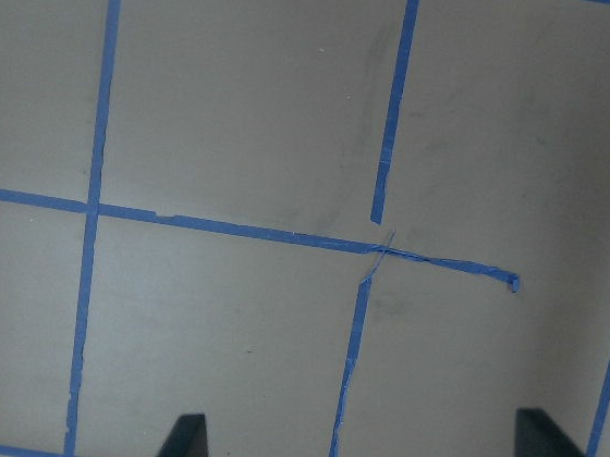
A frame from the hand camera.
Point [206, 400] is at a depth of 0.461 m.
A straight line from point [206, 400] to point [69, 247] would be 0.183 m long.
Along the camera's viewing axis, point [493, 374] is 0.452 m out.
